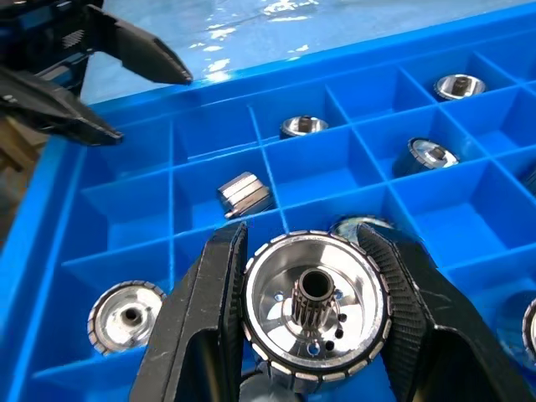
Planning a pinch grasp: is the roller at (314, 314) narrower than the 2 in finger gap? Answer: Yes
